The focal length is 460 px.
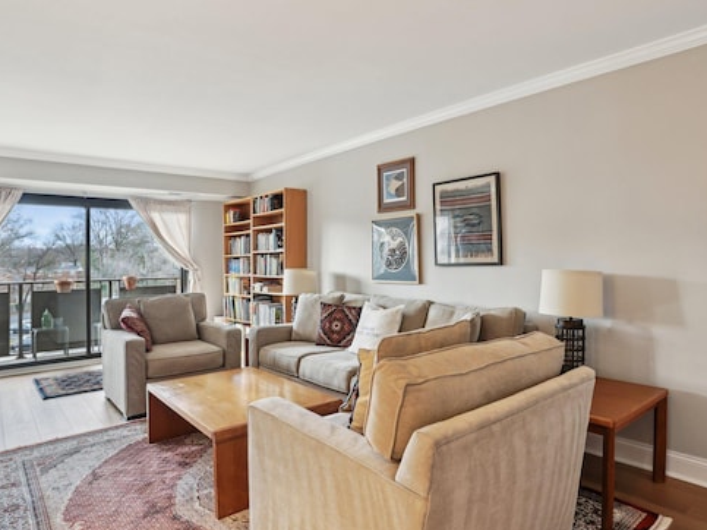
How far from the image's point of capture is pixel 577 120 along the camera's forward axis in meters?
2.84

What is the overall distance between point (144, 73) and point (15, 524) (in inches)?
98.3

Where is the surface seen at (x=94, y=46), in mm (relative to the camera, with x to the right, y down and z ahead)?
(-1384, -1176, 2598)

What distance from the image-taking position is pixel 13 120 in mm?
3907

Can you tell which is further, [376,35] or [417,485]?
[376,35]

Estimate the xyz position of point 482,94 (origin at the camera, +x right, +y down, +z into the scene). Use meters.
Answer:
(0.94, -1.23, 3.31)

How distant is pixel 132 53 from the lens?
268cm

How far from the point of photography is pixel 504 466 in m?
1.37

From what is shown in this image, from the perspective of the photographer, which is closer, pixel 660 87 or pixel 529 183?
pixel 660 87

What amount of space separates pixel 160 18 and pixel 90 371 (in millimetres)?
4327

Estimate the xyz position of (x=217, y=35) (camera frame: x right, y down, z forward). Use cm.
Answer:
(-70, -120, 248)

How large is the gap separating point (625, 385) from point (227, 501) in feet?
7.24

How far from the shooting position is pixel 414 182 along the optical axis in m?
3.96

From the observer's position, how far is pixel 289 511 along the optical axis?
1691mm

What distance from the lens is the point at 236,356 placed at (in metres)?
4.32

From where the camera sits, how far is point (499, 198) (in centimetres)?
328

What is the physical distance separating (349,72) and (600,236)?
73.4 inches

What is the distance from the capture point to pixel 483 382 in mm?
1484

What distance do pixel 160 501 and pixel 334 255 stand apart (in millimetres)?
2957

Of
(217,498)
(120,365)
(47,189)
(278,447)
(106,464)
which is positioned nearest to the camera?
(278,447)

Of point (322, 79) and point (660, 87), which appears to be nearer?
point (660, 87)

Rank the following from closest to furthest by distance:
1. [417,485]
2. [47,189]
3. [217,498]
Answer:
[417,485] → [217,498] → [47,189]

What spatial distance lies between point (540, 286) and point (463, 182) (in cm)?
104
